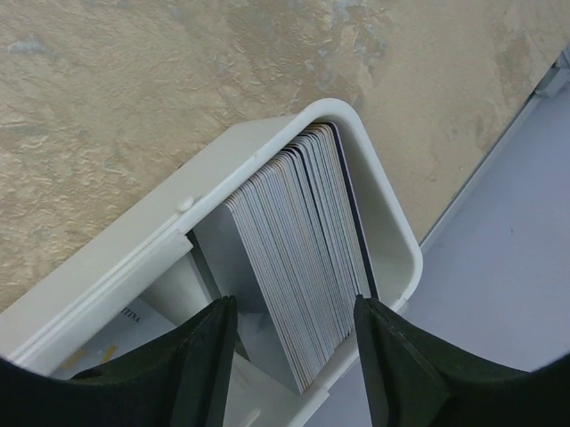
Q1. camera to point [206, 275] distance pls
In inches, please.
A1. It's 6.4 inches away.

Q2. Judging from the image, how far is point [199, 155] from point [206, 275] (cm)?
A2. Somewhere around 5.0 centimeters.

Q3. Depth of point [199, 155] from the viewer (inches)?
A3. Roughly 6.3 inches from the viewpoint.

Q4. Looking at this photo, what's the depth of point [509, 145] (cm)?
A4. The camera is 33.2 centimeters from point [509, 145].

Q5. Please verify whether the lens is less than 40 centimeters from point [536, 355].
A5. Yes.

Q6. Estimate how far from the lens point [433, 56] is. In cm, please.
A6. Somewhere near 23.1 centimeters.

